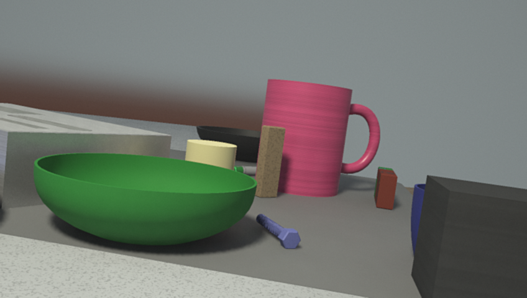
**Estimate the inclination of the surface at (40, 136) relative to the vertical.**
0 degrees

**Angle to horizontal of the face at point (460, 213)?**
90 degrees

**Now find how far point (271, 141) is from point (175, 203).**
18.0 centimeters

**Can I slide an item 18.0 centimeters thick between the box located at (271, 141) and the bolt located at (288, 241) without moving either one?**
No

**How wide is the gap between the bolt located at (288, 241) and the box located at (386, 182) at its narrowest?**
14.1 centimeters

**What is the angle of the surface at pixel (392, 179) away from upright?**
1 degree

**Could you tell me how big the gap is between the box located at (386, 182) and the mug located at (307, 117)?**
0.9 centimeters

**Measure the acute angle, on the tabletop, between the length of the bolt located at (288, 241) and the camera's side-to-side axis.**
68 degrees

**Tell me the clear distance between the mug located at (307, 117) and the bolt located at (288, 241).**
12.3 centimeters

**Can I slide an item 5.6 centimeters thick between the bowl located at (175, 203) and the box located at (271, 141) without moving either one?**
Yes

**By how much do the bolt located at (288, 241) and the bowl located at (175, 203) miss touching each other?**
1.6 centimeters

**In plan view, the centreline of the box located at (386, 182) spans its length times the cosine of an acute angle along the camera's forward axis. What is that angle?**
10 degrees

